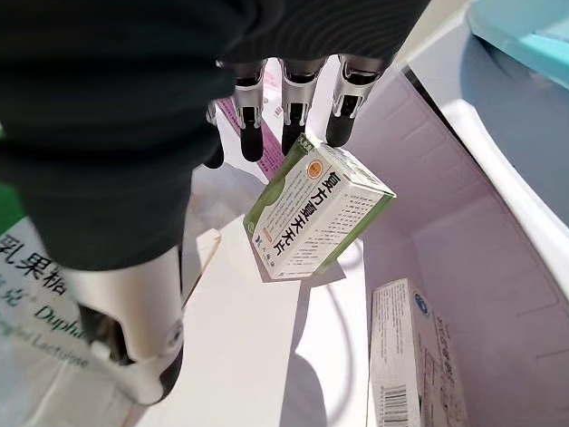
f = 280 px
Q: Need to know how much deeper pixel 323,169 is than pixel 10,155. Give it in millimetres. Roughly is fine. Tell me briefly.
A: It's 74 mm deeper.
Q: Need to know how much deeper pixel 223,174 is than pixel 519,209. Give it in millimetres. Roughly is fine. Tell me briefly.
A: It's 82 mm deeper.
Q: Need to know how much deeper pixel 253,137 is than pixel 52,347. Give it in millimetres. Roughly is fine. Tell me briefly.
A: It's 73 mm deeper.
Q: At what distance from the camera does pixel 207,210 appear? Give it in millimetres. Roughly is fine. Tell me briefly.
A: Its depth is about 145 mm.
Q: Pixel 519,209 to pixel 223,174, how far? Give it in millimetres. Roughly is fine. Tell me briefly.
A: They're about 137 mm apart.
